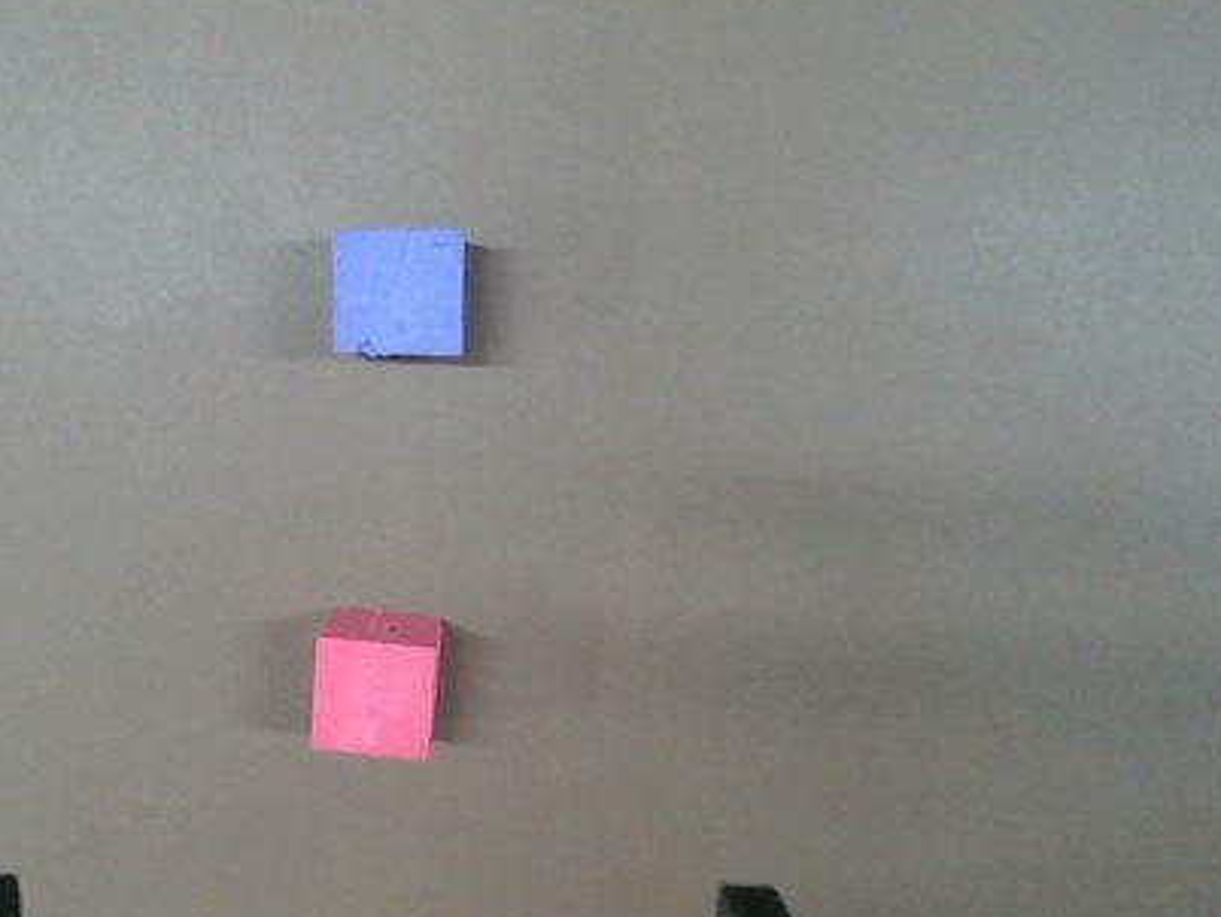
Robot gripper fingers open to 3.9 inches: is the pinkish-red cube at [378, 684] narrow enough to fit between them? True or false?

true

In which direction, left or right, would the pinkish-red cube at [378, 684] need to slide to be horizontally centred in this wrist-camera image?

right

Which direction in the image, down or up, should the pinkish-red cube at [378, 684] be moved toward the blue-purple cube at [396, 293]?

up

